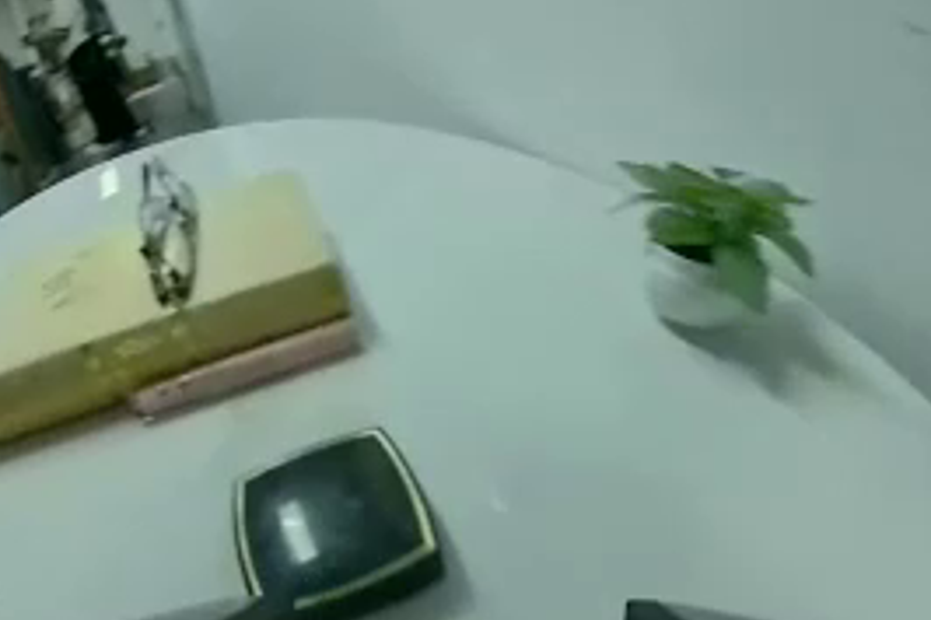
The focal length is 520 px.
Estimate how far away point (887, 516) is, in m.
0.166
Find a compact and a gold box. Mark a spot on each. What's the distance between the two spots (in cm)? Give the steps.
Compact: at (337, 520), depth ≈ 17.9 cm
Gold box: at (145, 310), depth ≈ 25.0 cm
Offset in the image plane ≈ 14.1 cm
Depth offset = 25.0 − 17.9 = 7.1 cm
Straight-line distance = √(offset in the image plane² + depth offset²) = √(14.1² + 7.1²) = 15.8 cm
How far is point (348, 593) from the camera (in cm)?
16.2
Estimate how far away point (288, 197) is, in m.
0.333
